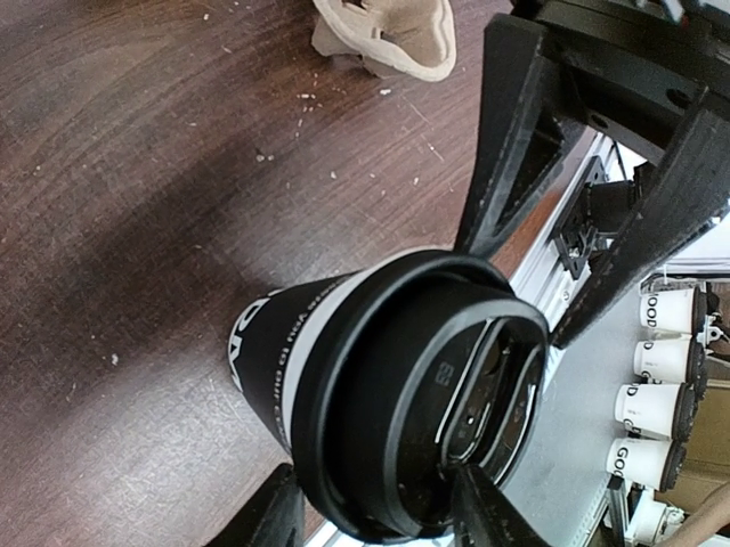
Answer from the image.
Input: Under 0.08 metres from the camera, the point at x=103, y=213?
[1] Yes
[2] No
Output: [2] No
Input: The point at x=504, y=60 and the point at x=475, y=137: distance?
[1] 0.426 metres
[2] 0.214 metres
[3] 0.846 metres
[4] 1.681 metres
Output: [2] 0.214 metres
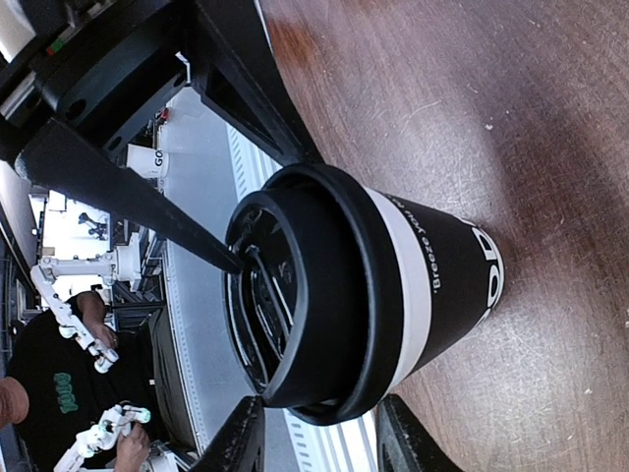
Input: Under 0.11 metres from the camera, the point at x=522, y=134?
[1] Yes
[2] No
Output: [2] No
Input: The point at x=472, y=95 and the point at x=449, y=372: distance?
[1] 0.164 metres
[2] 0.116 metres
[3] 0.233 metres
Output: [1] 0.164 metres
